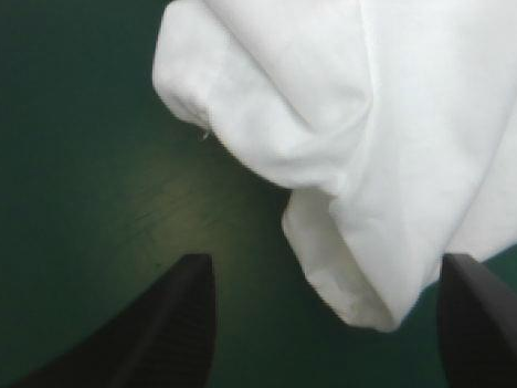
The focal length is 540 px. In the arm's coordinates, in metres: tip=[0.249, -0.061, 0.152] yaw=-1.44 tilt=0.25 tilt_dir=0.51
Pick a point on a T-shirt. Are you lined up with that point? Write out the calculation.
T-shirt: at (351, 287)
Where the gripper would land: (341, 244)
Gap right in the picture ≈ 0.001 m
Gap up in the picture ≈ -0.020 m
Picture right, in the arm's axes = (cos(yaw), sin(yaw)) = (cos(-1.44), sin(-1.44)) = (0.130, -0.991)
Picture up, in the arm's axes = (-sin(yaw), cos(yaw)) = (0.991, 0.130)
Move = gap right × picture right + gap up × picture up = 0.001 × (0.130, -0.991) + (-0.020) × (0.991, 0.130) = (-0.020, -0.004) m
Target = tip + move = (0.249, -0.061) + (-0.020, -0.004) = (0.229, -0.065) m
Length of the move = √((-0.020)² + (-0.004)²) = 0.02040 m
Lined up (within 0.02 m)? 0.02040 ≥ 0.02, so no
